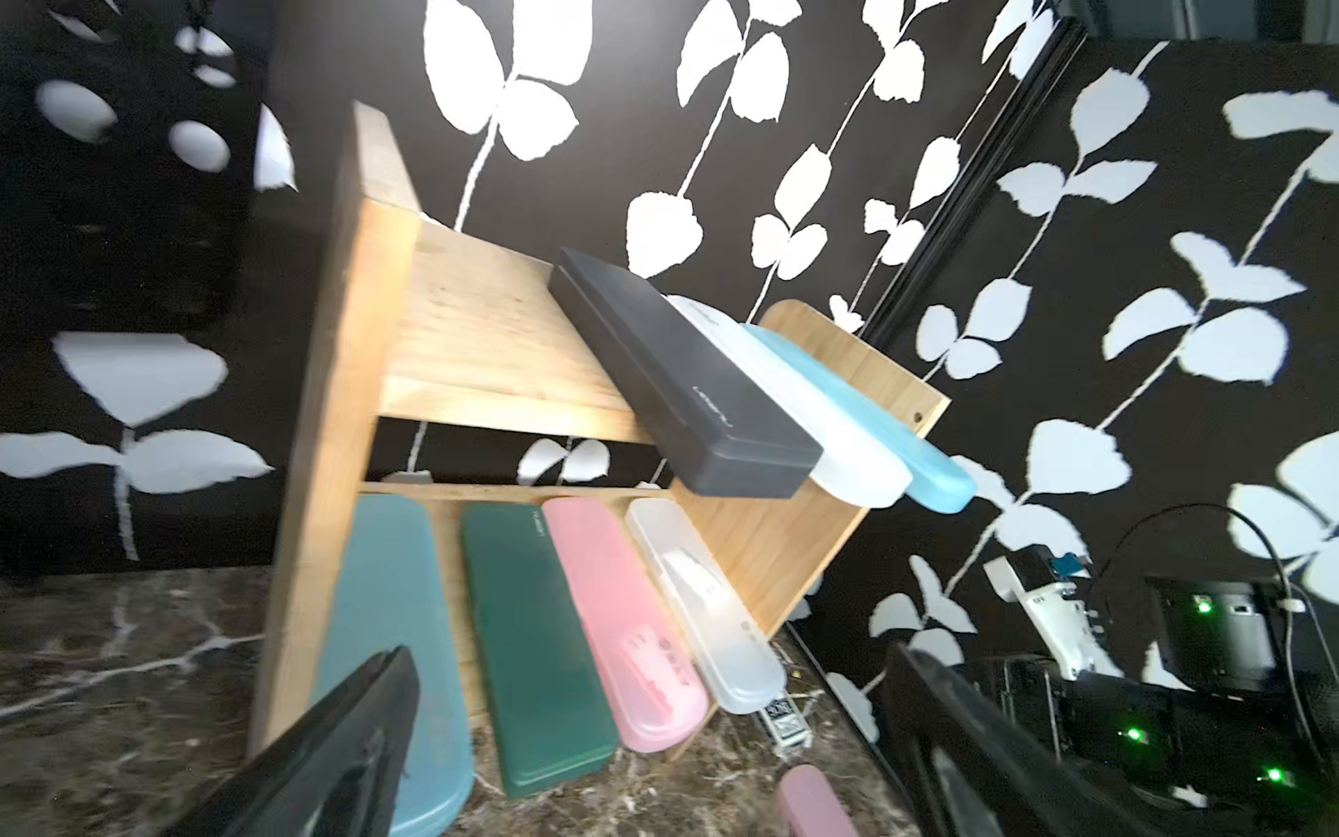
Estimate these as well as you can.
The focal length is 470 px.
How much length does the pink case seen at <648, 675> have? Give it in cm. 21.3 cm
